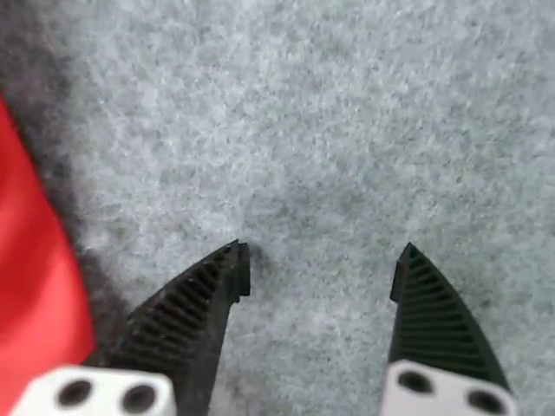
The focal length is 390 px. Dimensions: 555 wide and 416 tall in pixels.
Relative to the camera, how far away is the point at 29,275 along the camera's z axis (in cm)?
11.2

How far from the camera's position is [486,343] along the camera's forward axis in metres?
0.085

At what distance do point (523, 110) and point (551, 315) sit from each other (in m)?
0.073

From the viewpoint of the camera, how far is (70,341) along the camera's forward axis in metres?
0.116

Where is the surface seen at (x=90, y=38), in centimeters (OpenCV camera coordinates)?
(-5.0, -4.5, 10.8)

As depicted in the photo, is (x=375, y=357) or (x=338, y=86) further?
(x=375, y=357)

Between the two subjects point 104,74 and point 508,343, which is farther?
point 508,343

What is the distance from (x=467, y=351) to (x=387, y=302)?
48 mm

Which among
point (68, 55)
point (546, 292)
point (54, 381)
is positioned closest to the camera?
point (54, 381)

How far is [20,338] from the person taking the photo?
0.114m

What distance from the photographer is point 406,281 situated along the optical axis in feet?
0.353

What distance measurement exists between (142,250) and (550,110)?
0.432ft

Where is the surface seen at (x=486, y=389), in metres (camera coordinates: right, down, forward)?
(0.039, 0.034, 0.072)

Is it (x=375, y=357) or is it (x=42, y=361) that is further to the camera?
(x=375, y=357)

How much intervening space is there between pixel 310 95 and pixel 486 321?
98mm

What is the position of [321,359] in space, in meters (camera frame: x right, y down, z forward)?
(0.017, 0.054, 0.136)

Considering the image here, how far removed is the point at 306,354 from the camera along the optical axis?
13.6 cm

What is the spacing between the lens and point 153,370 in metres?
0.081

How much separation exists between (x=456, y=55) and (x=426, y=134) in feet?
0.077

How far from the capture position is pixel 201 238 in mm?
123

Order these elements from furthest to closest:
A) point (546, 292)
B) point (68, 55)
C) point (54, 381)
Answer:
1. point (546, 292)
2. point (68, 55)
3. point (54, 381)

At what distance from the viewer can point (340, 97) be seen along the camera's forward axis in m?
0.114

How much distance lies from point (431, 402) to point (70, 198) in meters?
0.107
